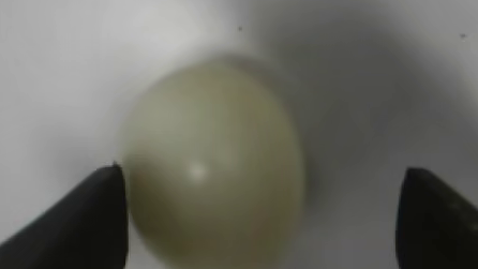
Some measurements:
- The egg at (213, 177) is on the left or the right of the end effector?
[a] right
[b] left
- b
